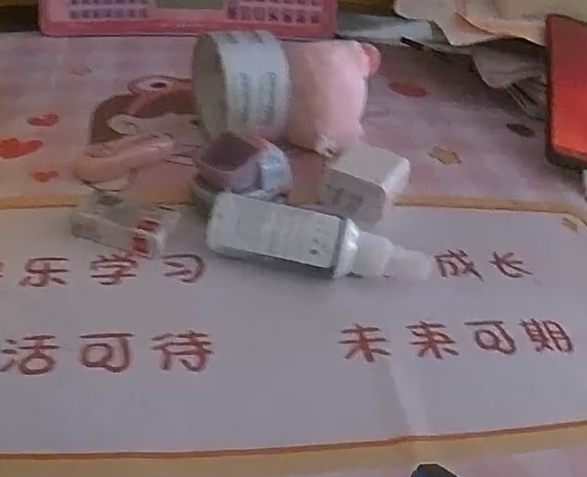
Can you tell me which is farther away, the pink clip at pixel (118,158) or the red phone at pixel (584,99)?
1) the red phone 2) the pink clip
1) the red phone
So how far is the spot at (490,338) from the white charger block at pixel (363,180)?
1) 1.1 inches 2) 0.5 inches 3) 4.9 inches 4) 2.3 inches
3) 4.9 inches
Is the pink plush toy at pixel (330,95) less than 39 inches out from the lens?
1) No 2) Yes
2) Yes
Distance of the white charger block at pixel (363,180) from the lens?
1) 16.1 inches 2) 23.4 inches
1) 16.1 inches
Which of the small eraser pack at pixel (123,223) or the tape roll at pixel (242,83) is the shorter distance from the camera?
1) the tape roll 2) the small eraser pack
2) the small eraser pack
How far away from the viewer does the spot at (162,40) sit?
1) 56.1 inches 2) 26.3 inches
2) 26.3 inches
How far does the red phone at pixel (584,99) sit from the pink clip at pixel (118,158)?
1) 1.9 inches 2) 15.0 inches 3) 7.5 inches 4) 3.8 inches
2) 15.0 inches
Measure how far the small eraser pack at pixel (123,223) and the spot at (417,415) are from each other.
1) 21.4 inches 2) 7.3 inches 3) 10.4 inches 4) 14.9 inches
2) 7.3 inches
